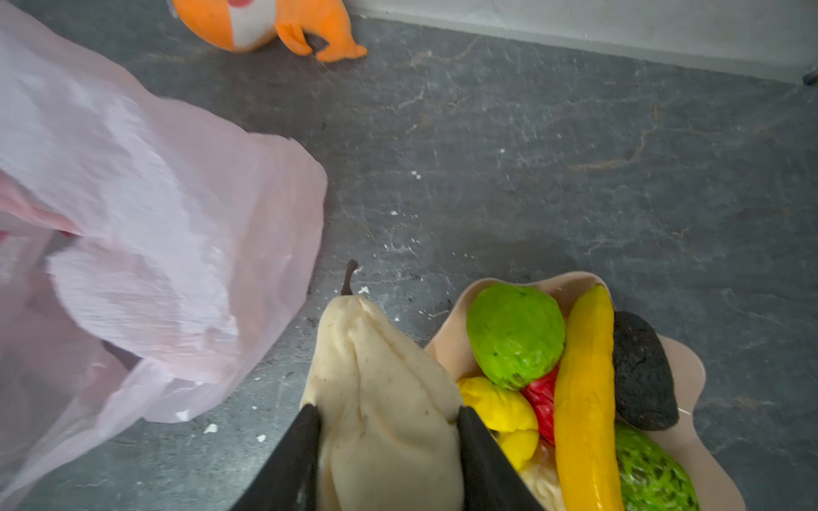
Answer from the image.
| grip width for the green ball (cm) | 7.1 |
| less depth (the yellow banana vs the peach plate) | yellow banana |
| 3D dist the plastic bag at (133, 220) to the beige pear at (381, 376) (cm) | 13.5 |
